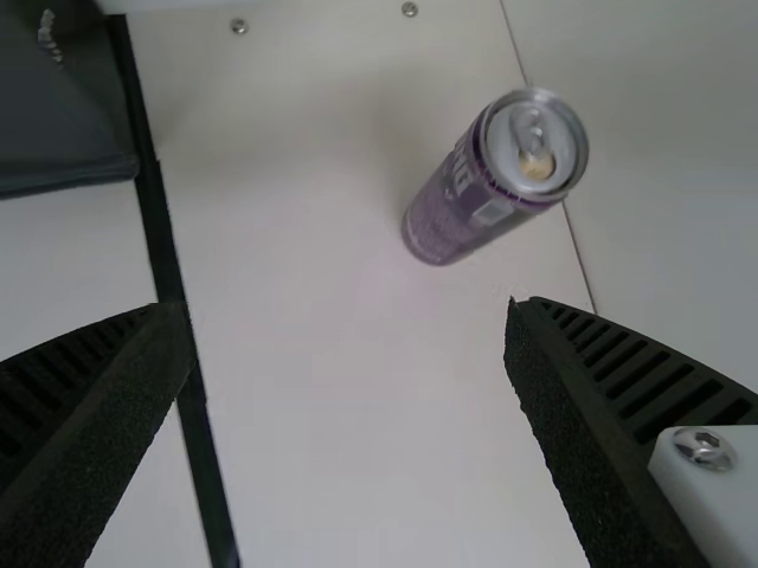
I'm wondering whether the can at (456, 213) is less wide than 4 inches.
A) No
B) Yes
B
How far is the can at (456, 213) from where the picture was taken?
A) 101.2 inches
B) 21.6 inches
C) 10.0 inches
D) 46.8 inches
C
